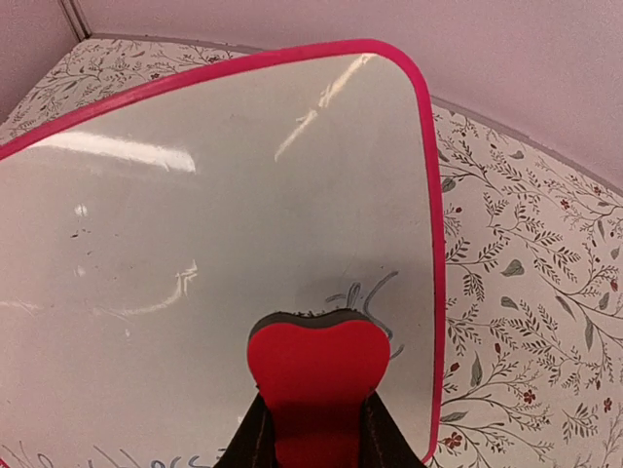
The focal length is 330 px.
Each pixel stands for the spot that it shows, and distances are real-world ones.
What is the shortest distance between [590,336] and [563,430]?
0.111 m

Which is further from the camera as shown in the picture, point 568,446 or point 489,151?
point 489,151

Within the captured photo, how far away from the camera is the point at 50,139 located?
0.097 meters

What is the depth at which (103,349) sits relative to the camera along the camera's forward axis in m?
0.128

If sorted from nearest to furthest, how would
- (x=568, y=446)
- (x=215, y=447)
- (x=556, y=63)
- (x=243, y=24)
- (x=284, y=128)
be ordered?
1. (x=284, y=128)
2. (x=215, y=447)
3. (x=568, y=446)
4. (x=556, y=63)
5. (x=243, y=24)

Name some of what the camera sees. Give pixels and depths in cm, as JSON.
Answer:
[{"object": "eraser", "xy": [316, 375], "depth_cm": 8.0}]

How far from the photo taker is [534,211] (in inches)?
13.36

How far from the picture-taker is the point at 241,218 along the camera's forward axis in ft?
0.403

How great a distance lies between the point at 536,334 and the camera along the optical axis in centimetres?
27.6

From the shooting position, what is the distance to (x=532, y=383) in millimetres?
254

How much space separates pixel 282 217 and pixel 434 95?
40.2 cm

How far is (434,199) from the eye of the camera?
134 mm

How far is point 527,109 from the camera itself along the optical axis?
37.5 centimetres

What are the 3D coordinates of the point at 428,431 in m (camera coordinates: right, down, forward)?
(0.078, 0.134, 0.188)

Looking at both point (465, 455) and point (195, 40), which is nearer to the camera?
point (465, 455)

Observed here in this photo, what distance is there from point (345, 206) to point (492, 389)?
0.252 m

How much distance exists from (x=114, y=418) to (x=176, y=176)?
140 millimetres

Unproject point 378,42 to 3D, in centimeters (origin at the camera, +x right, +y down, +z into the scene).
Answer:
(2.5, -7.3, 11.1)
